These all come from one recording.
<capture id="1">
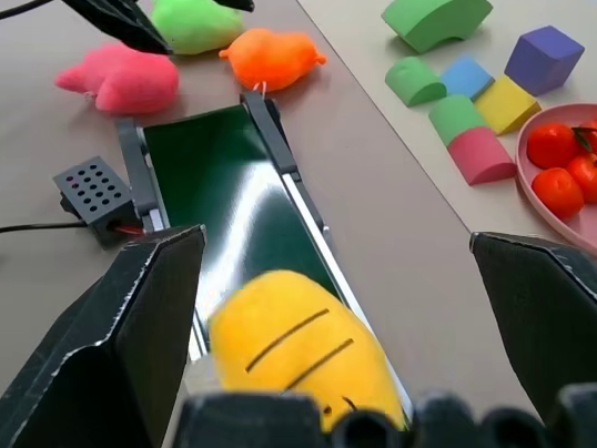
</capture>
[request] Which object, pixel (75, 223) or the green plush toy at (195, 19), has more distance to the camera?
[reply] The green plush toy at (195, 19) is more distant.
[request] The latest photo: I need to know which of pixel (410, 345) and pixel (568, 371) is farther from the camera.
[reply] Pixel (410, 345) is more distant.
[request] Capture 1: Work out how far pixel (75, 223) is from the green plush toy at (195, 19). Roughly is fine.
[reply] approx 10 inches
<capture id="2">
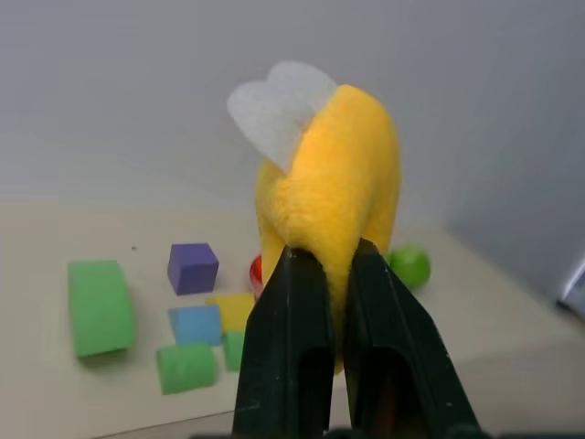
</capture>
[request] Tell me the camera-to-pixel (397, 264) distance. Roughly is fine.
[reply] 24 inches.
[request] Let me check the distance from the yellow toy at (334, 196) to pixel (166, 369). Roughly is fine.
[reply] Close to 12 inches.
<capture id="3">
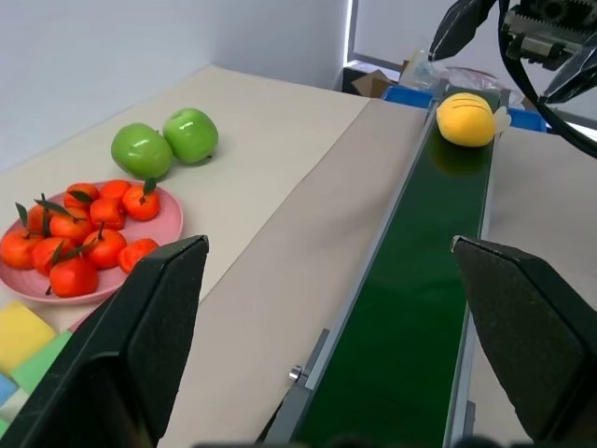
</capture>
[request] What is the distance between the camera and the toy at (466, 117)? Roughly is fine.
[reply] The camera is 17 inches from the toy at (466, 117).
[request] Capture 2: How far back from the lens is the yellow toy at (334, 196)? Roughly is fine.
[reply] The yellow toy at (334, 196) sits about 3 inches away.
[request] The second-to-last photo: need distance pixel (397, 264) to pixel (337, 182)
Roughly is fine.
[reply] That's roughly 22 inches.
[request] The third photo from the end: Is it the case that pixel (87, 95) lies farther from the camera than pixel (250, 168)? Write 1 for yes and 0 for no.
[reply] 1
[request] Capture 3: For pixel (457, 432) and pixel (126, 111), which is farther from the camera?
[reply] The more distant is pixel (126, 111).
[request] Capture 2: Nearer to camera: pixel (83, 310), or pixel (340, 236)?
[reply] Pixel (340, 236) is in front.
